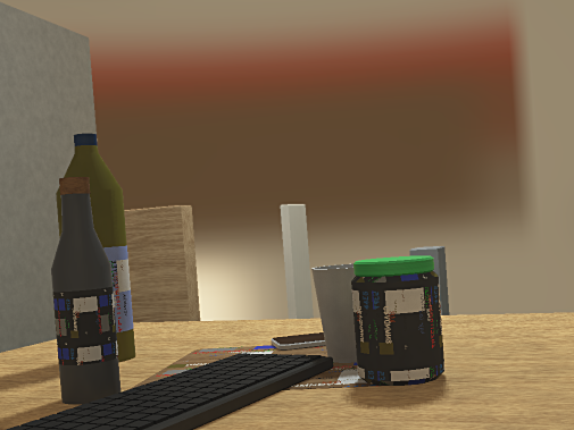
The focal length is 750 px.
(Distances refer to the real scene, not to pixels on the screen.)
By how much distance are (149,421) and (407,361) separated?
260 millimetres

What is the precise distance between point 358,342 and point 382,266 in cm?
8.5

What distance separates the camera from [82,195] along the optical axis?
0.782m

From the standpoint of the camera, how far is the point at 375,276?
0.734 meters

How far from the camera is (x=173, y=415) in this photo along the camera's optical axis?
0.615 meters

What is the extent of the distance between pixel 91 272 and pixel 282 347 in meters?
0.321

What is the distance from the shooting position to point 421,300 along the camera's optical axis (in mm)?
726

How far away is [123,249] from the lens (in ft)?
3.376

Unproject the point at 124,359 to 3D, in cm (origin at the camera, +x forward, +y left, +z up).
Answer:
(101.2, 21.9, -19.5)

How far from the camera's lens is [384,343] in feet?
2.380

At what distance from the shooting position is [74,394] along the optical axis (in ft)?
2.494

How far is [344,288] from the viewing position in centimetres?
86.0

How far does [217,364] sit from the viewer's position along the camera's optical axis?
0.829 metres

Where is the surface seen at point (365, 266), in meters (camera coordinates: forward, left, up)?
(0.741, -0.078, -0.051)

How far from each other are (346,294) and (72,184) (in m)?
0.324

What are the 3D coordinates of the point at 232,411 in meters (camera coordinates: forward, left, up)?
(0.670, 0.049, -0.177)
